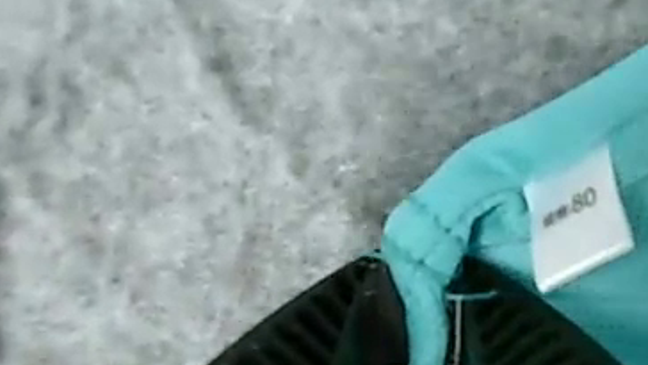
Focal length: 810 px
Prompt: Does a 3 cm opening suffice to grasp the white label located at x=579, y=214 across its width? (Y/N)
Response: Y

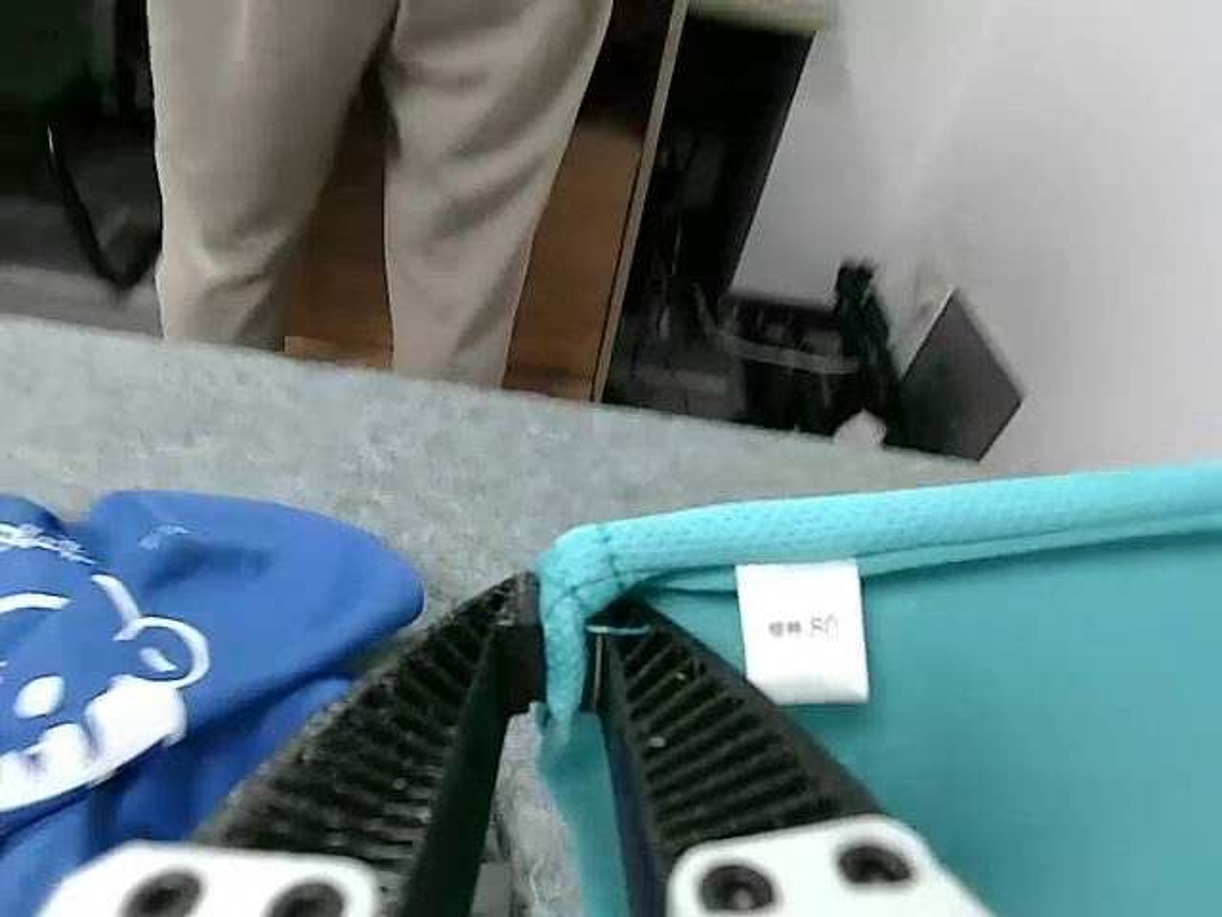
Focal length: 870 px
Prompt: Does a 3 cm opening suffice to grasp the small white tag located at x=802, y=627 across its width? (Y/N)
Response: Y

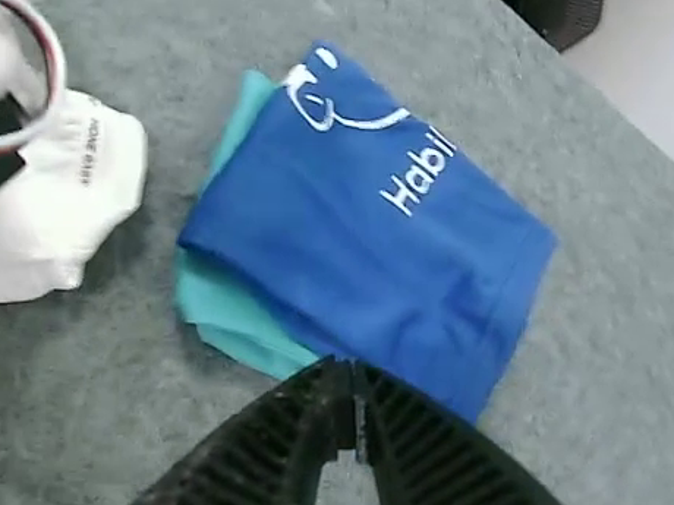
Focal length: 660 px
Prompt: Does a 10 cm opening suffice to grasp the blue shirt located at x=364, y=253 across its width? (Y/N)
Response: N

